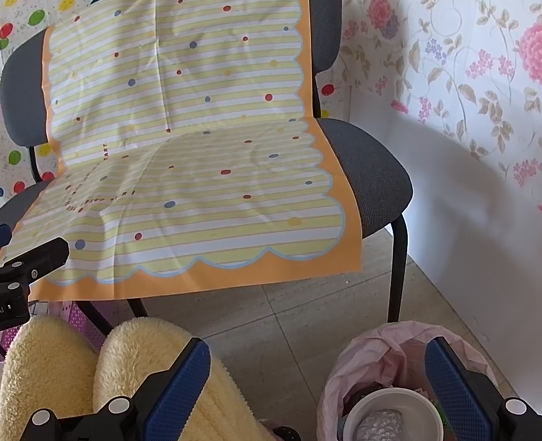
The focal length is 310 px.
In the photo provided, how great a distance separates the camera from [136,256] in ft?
1.110

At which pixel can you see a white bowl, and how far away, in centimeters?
(427, 440), 30.6 centimeters

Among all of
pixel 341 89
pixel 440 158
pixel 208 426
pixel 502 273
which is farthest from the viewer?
pixel 341 89

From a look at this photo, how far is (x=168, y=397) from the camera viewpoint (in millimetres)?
77

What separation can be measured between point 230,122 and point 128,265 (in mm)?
382

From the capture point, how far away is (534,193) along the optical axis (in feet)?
1.348

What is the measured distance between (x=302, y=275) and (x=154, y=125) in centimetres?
46.4

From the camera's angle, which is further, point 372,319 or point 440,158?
point 372,319

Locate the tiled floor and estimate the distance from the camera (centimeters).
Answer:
(292, 319), 76.5 centimeters

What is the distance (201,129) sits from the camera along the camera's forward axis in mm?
611

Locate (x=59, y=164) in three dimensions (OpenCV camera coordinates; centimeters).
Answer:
(-50.7, -14.9, 59.9)

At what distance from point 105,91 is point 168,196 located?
0.335m

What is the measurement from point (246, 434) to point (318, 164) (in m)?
0.370

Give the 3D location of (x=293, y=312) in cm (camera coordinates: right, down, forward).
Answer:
(5.7, 24.1, 78.3)

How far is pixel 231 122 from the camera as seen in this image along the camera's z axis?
61.1cm

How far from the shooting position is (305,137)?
512mm

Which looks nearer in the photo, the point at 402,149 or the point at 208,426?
the point at 208,426

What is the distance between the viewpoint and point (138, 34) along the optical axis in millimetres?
486

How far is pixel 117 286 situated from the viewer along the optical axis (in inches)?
12.85
